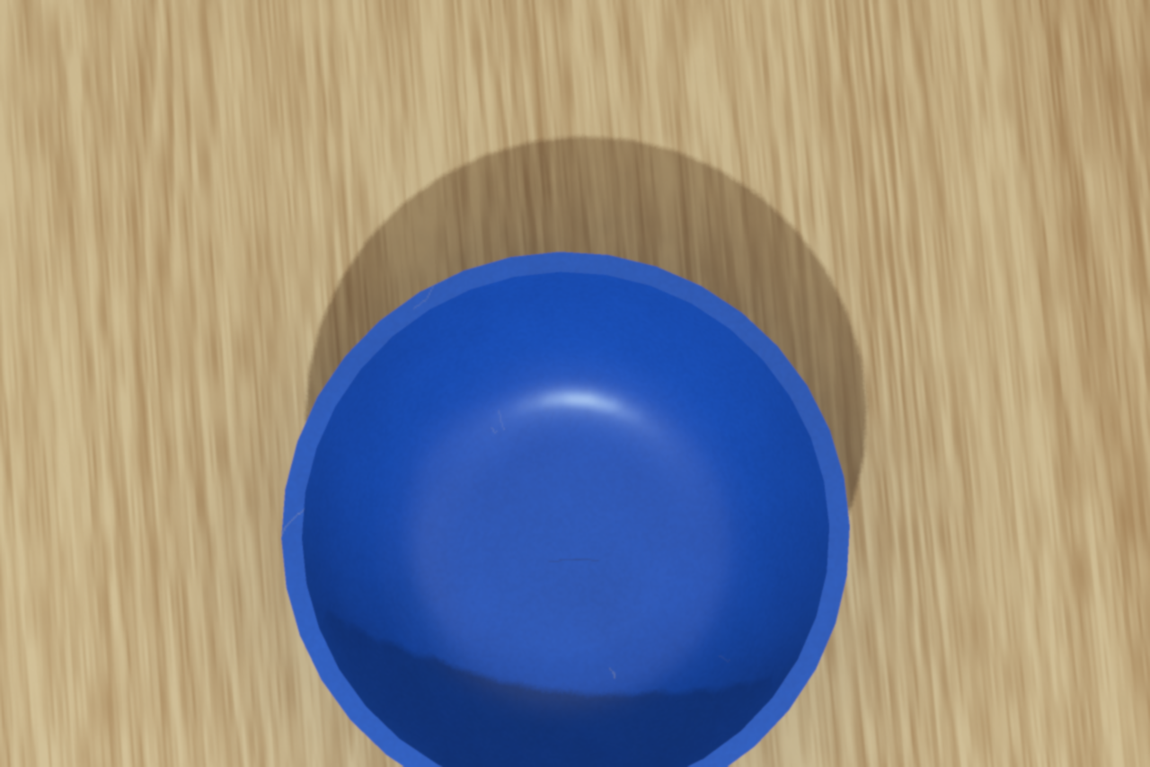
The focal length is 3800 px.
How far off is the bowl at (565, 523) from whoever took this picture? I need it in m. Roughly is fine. 0.58 metres
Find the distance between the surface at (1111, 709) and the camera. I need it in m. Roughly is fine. 0.58 metres
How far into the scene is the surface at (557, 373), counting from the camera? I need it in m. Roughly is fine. 0.58 metres
